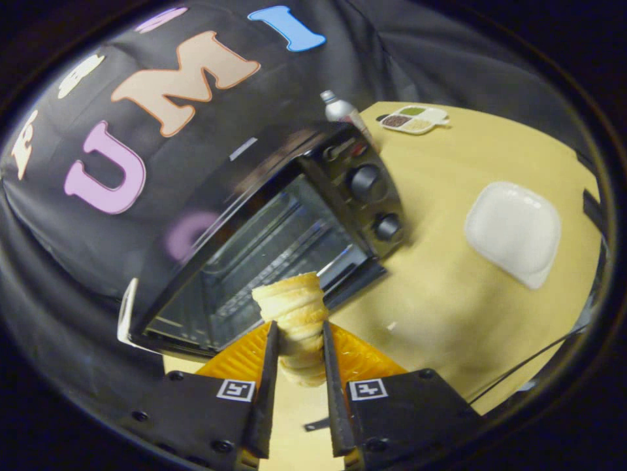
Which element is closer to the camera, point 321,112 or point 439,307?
point 439,307

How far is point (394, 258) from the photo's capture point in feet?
0.881

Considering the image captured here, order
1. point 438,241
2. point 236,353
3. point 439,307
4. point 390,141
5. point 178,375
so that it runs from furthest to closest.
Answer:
point 390,141 > point 438,241 > point 439,307 > point 236,353 > point 178,375

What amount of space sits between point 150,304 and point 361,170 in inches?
9.17

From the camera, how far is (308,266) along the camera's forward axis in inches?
12.24

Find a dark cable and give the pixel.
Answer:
[518, 367]

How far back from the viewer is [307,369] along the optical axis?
0.116 m

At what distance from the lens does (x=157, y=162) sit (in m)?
0.462

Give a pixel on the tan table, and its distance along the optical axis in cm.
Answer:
[443,294], 20.7 cm

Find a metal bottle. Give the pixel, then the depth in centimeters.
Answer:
[338, 108], 34.6 centimeters

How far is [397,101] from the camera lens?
0.662 metres

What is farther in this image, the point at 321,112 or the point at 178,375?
the point at 321,112

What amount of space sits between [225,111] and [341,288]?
1.952ft

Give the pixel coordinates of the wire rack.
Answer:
(266, 255)

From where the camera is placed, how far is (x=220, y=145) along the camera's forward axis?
0.529m

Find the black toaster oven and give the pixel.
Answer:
(273, 228)

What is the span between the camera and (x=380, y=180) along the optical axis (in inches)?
6.32

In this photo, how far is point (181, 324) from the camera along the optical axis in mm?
213

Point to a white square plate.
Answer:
(513, 232)

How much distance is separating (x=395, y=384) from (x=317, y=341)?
70 millimetres

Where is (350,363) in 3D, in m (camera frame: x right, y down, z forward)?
(0.019, 0.072, 0.087)

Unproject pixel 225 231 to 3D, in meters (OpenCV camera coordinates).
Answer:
(-0.063, -0.003, 0.145)

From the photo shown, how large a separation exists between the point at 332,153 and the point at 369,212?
76 millimetres
